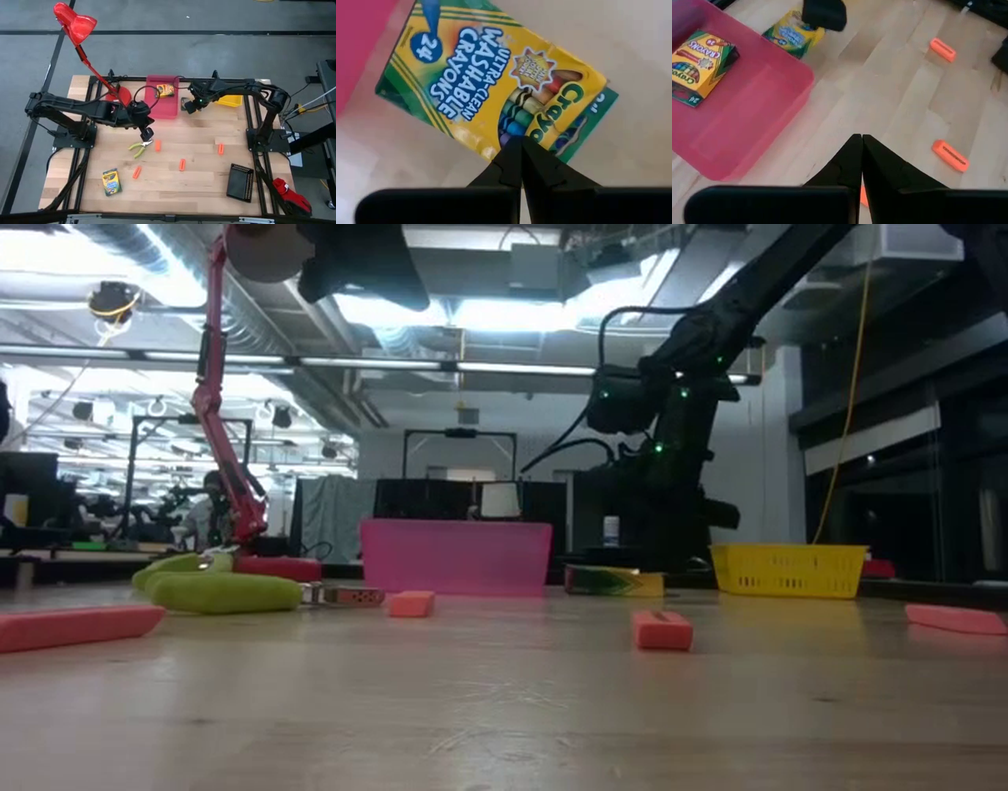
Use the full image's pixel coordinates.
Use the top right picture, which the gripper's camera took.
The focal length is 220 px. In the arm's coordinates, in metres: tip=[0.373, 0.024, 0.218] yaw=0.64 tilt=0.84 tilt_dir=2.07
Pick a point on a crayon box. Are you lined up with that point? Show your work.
Crayon box: pixel (695, 65)
Going straight down, the gripper lands at: (822, 191)
Gap right in the image ≈ -0.205 m
Gap up in the image ≈ 0.173 m
Image right, in the arm's axes = (cos(yaw), sin(yaw)) = (cos(0.64), sin(0.64)) = (0.802, 0.597)
Image up, in the arm's axes = (-sin(yaw), cos(yaw)) = (-0.597, 0.802)
Move = gap right × image right + gap up × image up = -0.205 × (0.802, 0.597) + 0.173 × (-0.597, 0.802) = (-0.268, 0.016) m
New position = tip + move = (0.373, 0.024) + (-0.268, 0.016) = (0.105, 0.040) m
Length of the move = √((-0.268)² + 0.016²) = 0.268 m
Lined up (within 0.02 m)? 0.268 ≥ 0.02, so no
